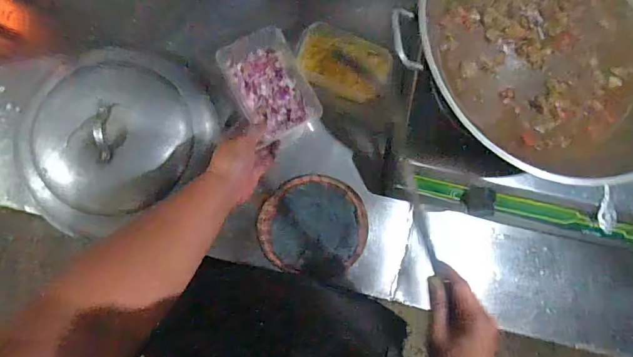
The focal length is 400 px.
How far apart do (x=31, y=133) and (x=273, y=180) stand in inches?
15.04

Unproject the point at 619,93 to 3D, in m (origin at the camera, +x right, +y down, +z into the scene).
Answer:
(0.425, -0.120, 0.561)

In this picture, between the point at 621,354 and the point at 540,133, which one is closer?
the point at 540,133

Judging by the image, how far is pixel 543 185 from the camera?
2.008 feet

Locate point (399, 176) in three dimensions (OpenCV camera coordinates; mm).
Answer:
(142, -3, 686)

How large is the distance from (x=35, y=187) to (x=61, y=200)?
0.155 ft

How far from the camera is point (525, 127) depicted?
55.3 centimetres

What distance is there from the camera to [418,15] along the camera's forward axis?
18.91 inches

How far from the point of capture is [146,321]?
37.4cm

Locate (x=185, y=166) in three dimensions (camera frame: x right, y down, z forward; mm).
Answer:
(-211, -20, 644)

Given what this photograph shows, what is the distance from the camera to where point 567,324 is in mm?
712

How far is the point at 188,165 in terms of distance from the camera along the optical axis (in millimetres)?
648

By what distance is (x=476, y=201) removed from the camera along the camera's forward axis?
25.16 inches

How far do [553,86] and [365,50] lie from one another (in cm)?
28.1

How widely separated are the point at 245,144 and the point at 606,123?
50.0 centimetres

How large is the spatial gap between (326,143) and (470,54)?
26.8 centimetres

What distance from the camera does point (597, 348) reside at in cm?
71.9

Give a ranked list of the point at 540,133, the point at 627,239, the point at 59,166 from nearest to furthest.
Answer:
the point at 540,133 → the point at 59,166 → the point at 627,239

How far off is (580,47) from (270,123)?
1.559ft

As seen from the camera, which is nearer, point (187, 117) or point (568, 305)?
point (187, 117)

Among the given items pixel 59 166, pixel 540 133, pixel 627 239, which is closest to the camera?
pixel 540 133

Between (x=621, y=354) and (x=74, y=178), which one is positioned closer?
(x=74, y=178)

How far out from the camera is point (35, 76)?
669mm
